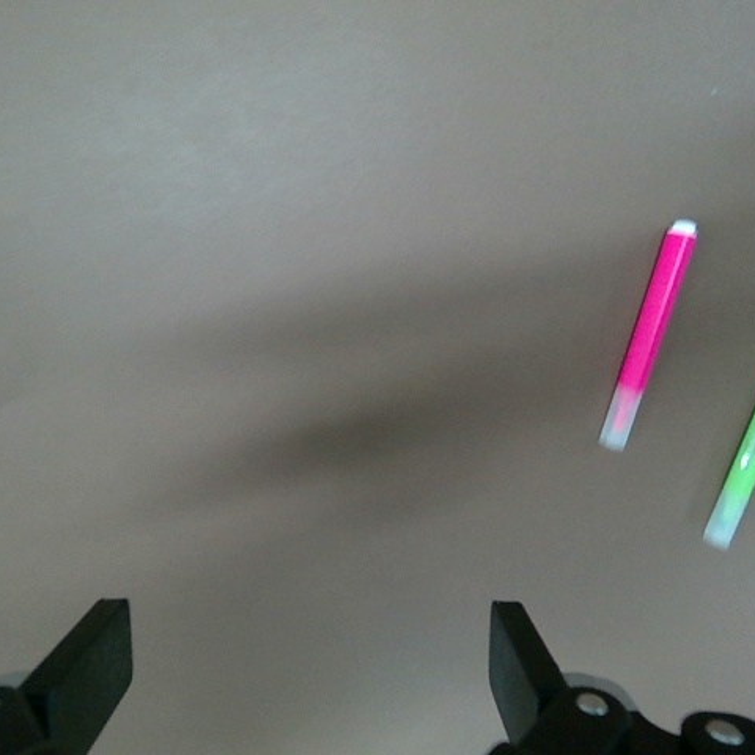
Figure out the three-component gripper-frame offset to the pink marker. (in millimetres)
Right by 176 mm, up by 75 mm, forward by 177 mm.

